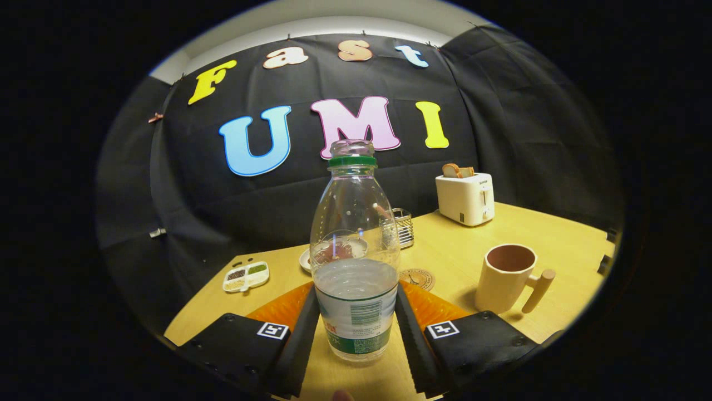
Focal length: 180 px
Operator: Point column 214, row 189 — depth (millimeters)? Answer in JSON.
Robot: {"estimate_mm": 548}
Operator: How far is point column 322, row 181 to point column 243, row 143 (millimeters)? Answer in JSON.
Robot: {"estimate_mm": 362}
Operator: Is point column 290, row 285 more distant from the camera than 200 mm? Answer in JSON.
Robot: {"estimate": true}
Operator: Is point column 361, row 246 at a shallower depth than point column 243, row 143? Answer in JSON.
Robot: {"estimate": true}
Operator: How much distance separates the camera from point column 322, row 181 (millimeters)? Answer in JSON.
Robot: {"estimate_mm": 655}
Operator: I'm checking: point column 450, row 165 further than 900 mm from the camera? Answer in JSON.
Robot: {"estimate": false}
